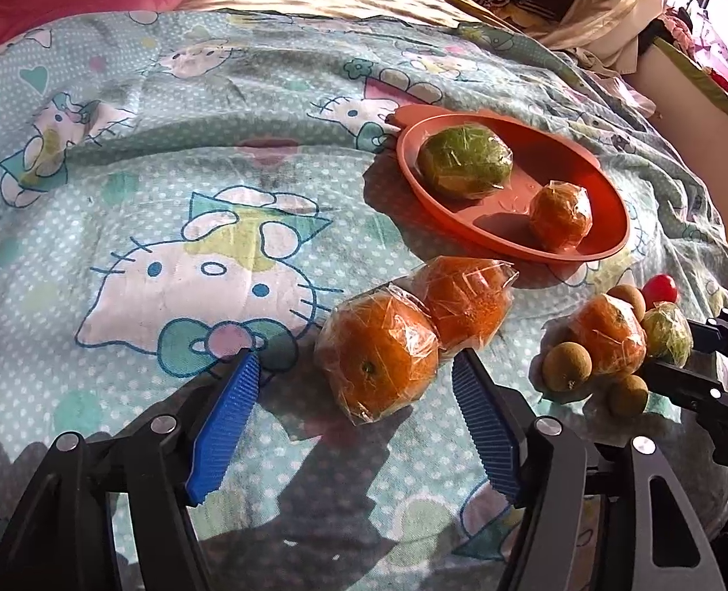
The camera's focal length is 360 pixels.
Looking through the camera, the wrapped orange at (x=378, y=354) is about 10cm away.
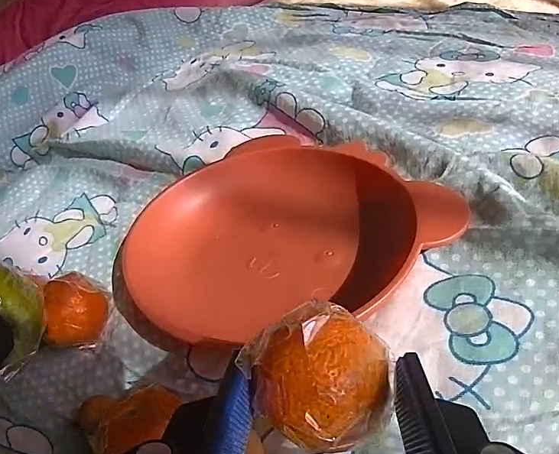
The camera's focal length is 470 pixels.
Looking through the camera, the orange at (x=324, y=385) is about 10cm away.
